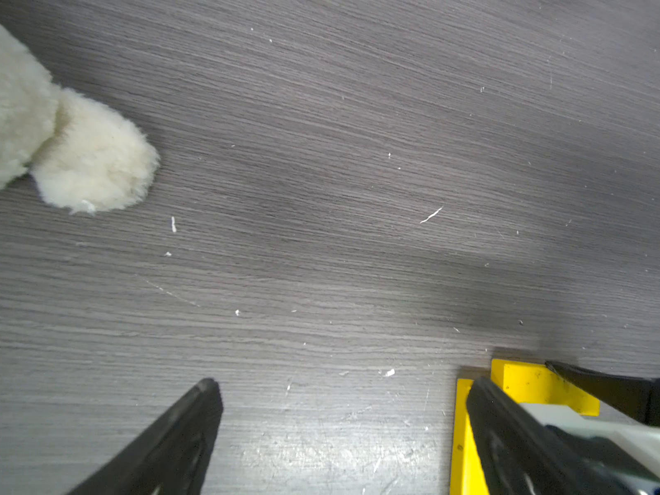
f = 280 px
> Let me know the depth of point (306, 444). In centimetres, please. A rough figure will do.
Approximately 19 centimeters.
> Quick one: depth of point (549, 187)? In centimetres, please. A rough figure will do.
Around 25 centimeters.
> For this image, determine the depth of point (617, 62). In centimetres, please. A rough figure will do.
It's roughly 29 centimeters from the lens.
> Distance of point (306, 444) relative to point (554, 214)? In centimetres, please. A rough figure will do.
About 27 centimeters apart.
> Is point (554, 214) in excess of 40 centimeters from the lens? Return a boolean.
false
